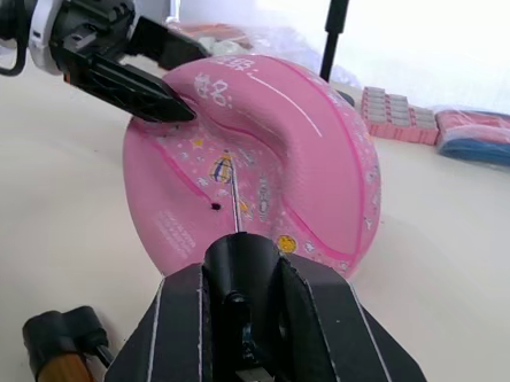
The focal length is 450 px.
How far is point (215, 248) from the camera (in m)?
0.10
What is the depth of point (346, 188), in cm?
22.9
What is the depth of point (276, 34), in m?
0.71
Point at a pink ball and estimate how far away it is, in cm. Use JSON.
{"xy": [271, 127], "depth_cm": 24.8}
